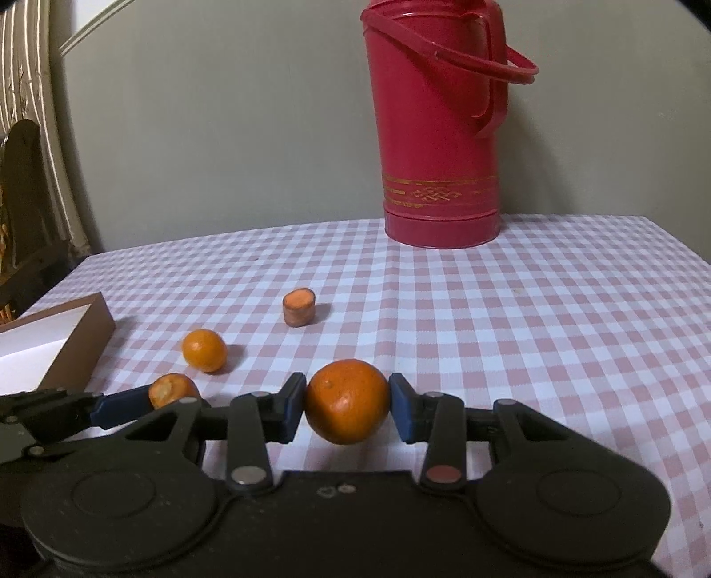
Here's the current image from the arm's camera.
the orange at (x=346, y=398) measured width = 33 mm
the red flask at (x=443, y=73) z distance from camera = 258 mm
